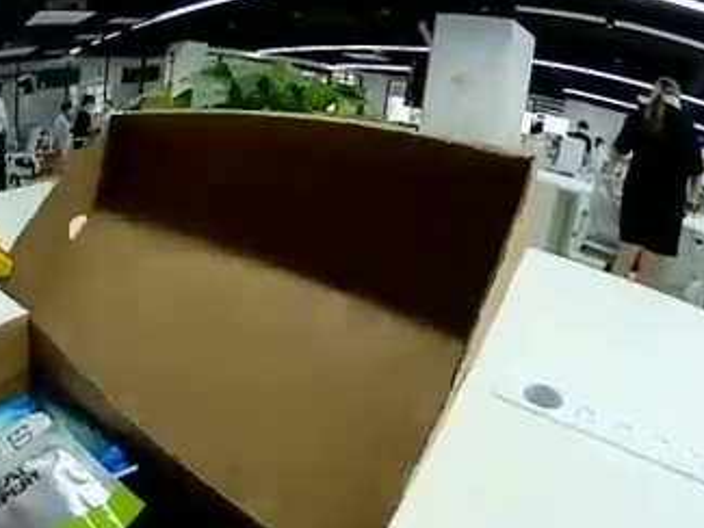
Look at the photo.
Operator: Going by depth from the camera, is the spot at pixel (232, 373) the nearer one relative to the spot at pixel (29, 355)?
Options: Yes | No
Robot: Yes
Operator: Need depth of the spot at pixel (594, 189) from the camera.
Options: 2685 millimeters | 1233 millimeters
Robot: 2685 millimeters
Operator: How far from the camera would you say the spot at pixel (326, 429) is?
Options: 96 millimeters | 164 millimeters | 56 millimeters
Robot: 164 millimeters
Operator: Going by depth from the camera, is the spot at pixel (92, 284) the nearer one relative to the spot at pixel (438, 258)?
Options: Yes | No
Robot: No
